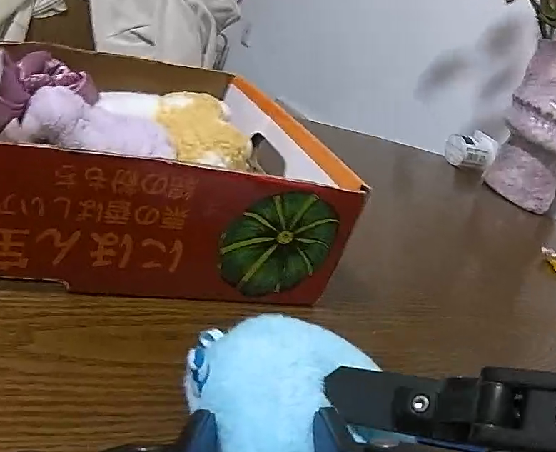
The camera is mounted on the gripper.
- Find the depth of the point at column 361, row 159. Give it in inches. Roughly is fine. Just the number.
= 24
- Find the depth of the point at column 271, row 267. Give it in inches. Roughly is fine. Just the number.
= 10
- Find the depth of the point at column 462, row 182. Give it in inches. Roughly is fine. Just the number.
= 28
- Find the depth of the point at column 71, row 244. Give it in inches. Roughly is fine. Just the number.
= 8
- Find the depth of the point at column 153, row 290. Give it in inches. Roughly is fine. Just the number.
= 9
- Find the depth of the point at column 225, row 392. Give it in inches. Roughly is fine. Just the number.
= 6
